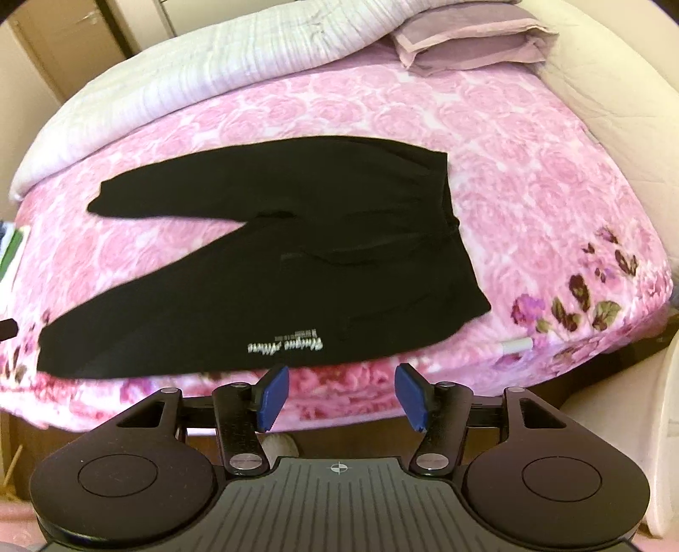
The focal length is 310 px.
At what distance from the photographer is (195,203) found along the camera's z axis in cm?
50.9

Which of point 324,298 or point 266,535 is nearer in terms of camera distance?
point 266,535

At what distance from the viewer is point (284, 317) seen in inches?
16.02

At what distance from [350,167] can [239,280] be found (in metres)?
0.25

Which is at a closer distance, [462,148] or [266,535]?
[266,535]

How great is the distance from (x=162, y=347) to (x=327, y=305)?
0.831 feet

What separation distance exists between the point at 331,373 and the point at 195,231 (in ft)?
1.08

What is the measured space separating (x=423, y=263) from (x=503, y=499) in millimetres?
381

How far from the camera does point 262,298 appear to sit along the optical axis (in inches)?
16.59

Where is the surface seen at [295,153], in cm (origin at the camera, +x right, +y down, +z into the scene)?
(-6.8, -24.5, 50.8)

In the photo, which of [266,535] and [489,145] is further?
[489,145]

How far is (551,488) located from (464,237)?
0.43m

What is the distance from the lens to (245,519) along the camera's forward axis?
44 millimetres

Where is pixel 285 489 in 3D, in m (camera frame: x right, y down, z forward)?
(-0.009, 0.037, 0.052)

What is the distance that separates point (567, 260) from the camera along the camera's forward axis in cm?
39.8

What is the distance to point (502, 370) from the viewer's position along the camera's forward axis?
390mm

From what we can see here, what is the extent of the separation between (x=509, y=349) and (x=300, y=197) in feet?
1.22

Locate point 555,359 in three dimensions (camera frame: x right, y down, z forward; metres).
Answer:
(0.334, 0.096, 0.392)

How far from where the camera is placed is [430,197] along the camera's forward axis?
443mm

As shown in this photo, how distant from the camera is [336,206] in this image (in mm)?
456

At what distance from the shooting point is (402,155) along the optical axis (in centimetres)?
47.6
